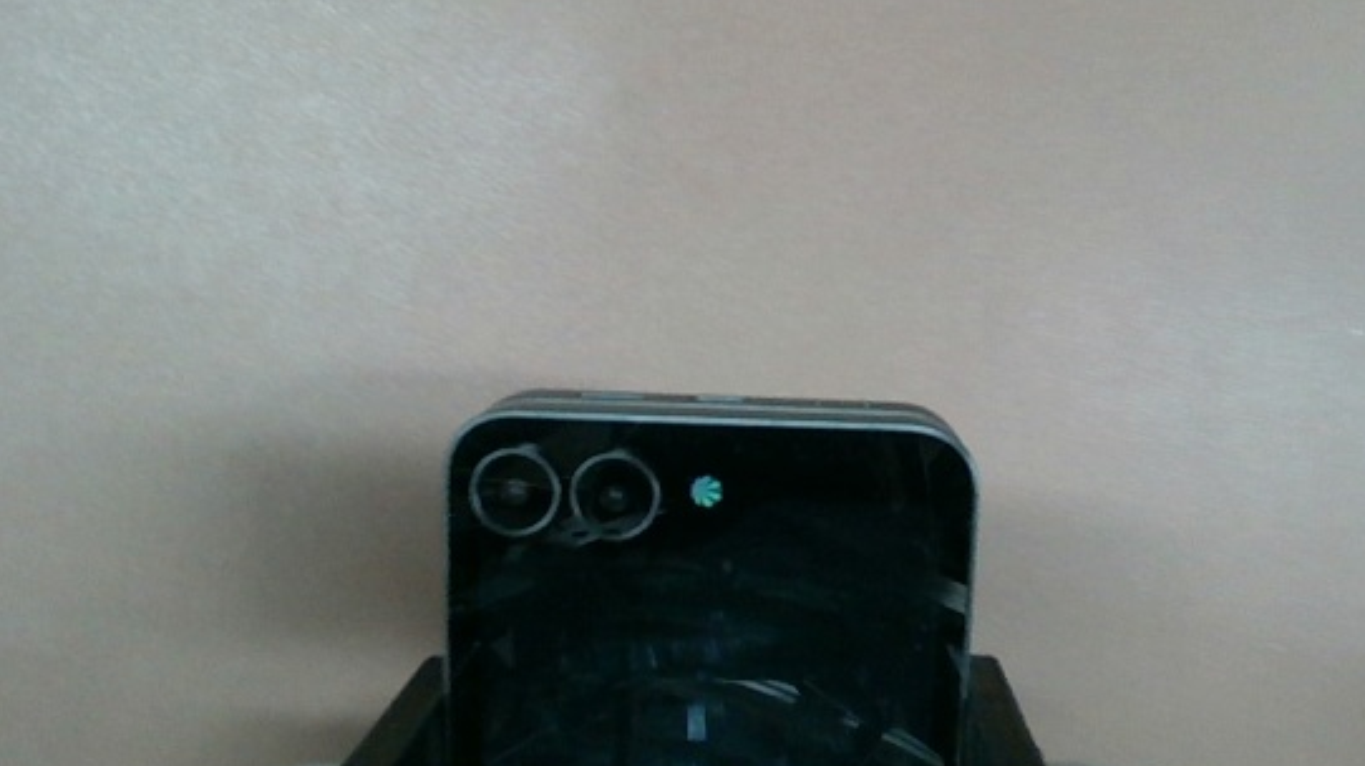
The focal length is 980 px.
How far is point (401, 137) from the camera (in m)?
0.168
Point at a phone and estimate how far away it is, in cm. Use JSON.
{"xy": [708, 593], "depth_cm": 13.5}
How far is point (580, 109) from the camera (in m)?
0.176
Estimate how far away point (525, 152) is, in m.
0.173
